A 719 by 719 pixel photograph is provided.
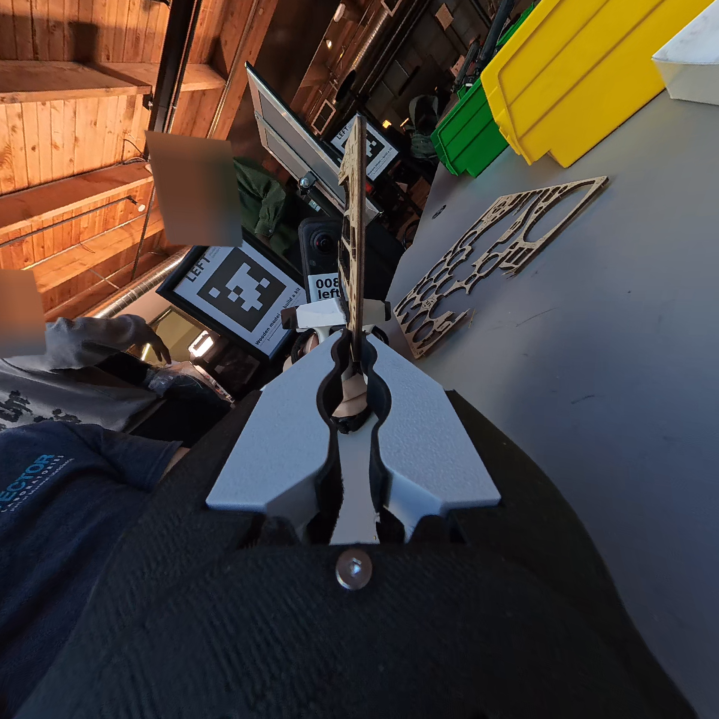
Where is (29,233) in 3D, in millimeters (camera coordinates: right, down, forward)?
(-3803, -1450, 3471)

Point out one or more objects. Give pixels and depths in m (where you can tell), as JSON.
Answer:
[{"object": "person", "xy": [78, 369], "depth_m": 0.601}, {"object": "green bin", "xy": [467, 132], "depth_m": 0.503}, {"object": "grey table", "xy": [583, 389], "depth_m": 0.133}, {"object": "white tray", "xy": [688, 58]}, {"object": "spent wooden sheet", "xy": [498, 264]}]

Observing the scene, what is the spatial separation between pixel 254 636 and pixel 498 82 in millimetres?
345

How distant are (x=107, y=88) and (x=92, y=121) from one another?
0.683 metres

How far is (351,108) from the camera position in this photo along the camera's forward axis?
16.370ft

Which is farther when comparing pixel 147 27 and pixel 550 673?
pixel 147 27

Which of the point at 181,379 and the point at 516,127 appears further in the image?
the point at 181,379

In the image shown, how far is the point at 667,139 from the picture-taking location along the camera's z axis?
191mm

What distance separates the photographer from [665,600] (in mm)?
80

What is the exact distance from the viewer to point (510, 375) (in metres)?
0.172

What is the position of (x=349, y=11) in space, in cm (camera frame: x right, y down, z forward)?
(-15.3, -557.6, 482.7)

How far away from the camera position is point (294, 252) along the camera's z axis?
1271mm

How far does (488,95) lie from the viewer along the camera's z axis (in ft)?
1.281

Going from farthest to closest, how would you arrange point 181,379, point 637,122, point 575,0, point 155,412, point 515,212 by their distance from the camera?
point 181,379 > point 155,412 > point 515,212 > point 637,122 > point 575,0

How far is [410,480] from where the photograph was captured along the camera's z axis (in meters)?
0.068

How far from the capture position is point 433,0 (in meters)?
4.677

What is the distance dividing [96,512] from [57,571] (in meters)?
0.054

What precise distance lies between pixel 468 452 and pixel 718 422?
3.36 inches
